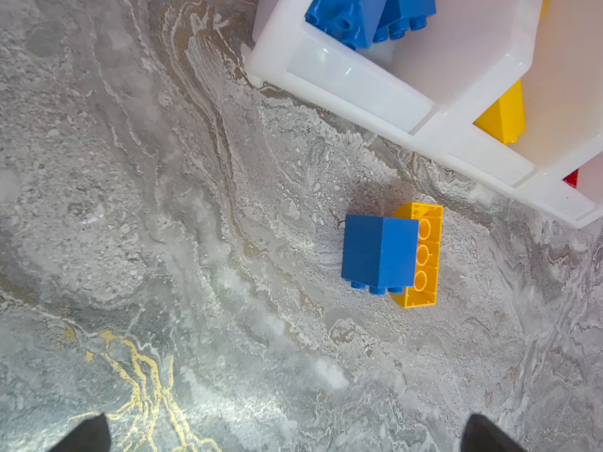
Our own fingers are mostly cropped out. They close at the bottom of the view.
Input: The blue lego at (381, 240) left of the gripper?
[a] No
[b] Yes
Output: [a] No
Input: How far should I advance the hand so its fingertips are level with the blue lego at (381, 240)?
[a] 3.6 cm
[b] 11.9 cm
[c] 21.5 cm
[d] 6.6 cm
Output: [b] 11.9 cm
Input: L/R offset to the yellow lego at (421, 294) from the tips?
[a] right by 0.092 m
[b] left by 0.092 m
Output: [a] right by 0.092 m
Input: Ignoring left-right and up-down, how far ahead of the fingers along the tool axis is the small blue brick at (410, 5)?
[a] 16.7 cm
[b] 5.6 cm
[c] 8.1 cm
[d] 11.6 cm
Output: [a] 16.7 cm
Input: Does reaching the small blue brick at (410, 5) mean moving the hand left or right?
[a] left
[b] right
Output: [b] right
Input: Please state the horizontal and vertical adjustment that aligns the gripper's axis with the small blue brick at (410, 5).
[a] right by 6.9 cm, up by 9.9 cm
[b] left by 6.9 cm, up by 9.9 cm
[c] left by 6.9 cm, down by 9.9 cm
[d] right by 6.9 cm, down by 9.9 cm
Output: [a] right by 6.9 cm, up by 9.9 cm
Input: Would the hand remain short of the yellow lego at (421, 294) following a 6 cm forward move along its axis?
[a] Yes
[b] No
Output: [a] Yes
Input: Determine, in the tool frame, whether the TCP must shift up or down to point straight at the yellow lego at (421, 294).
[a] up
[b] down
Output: [b] down
